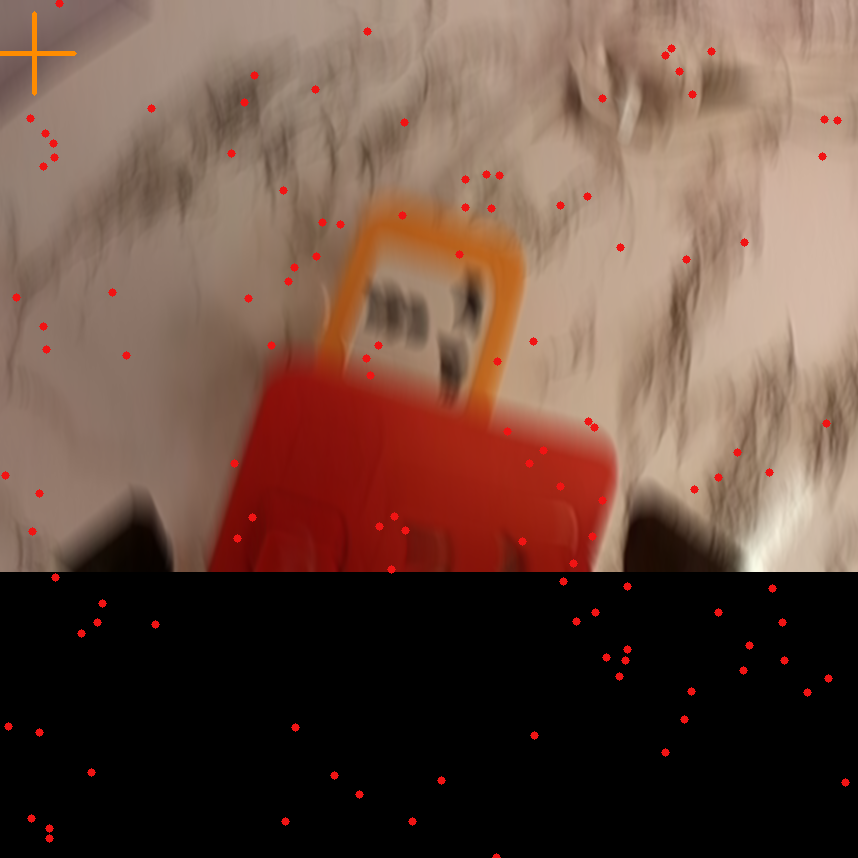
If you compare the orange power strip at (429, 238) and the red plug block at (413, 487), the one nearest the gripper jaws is the red plug block.
